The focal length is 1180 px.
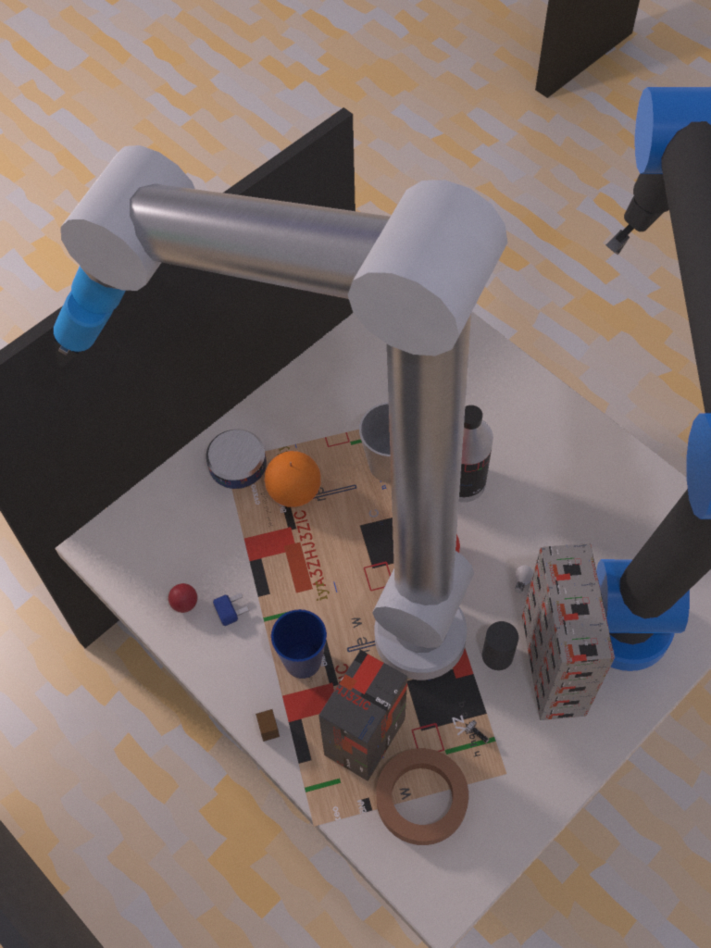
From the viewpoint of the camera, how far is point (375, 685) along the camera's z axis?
4.528 feet

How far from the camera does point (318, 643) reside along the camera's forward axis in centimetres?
155.1

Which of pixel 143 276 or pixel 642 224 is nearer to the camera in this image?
pixel 143 276

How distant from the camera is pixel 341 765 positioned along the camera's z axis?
1.498 metres

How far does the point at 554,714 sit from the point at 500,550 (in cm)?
25.0

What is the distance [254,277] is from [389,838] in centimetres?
76.9

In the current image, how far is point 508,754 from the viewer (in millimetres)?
1503

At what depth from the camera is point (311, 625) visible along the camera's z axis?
1.528 meters

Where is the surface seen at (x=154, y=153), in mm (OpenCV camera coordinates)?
(-189, -302, 1107)

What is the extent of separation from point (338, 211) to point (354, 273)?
67mm

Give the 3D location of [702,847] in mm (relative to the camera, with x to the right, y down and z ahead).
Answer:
(607, 654, 2061)

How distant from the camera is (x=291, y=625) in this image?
1.530 m

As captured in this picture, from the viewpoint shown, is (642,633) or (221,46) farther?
(221,46)

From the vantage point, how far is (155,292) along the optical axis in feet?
5.561

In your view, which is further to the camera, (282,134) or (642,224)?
(282,134)

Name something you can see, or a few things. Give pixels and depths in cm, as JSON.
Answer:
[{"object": "cylinder", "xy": [500, 645], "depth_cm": 150.4}]

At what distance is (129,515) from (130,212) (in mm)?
685

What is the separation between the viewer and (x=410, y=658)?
153.2cm
